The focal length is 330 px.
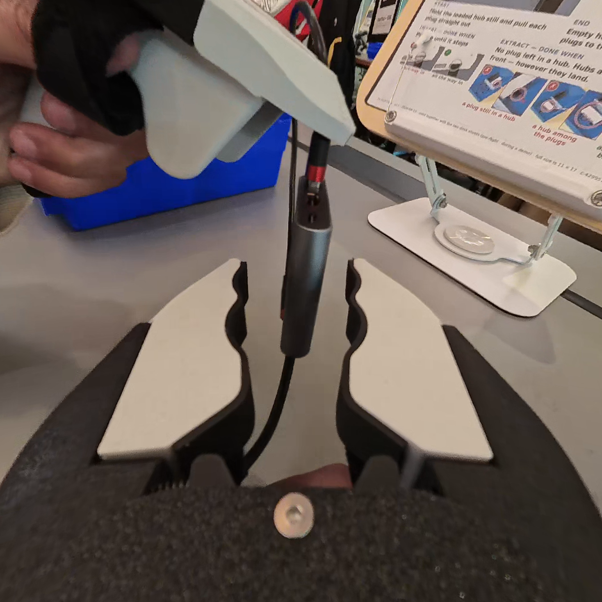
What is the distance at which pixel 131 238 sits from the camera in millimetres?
336

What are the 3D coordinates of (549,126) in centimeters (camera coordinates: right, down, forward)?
(20.1, -14.2, 26.2)

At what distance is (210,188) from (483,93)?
0.30 meters

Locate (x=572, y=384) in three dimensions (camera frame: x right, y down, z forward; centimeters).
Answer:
(22.3, 6.7, 27.6)

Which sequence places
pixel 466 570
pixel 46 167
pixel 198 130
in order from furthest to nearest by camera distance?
pixel 46 167 > pixel 198 130 > pixel 466 570

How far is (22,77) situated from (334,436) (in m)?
0.24

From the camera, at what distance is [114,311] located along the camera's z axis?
10.34 inches

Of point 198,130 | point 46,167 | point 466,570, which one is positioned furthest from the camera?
point 46,167

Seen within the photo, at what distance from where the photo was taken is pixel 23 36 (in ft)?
0.32

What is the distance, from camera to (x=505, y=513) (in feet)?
0.18

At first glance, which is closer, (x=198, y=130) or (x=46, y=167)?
(x=198, y=130)

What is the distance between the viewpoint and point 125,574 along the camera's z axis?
4.5 cm

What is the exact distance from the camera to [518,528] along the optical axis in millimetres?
54

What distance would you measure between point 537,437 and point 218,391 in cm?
6.5

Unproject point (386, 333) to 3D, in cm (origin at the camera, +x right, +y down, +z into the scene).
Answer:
(2.3, 0.8, 9.0)

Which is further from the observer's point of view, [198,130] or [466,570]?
[198,130]

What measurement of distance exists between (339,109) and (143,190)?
305mm

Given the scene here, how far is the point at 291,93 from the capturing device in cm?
9.7

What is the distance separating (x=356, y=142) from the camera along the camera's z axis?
0.70 meters

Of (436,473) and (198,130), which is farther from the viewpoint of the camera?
(198,130)

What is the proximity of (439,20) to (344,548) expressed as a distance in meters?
0.43

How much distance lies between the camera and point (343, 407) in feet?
0.24

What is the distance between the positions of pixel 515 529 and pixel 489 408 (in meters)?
0.02
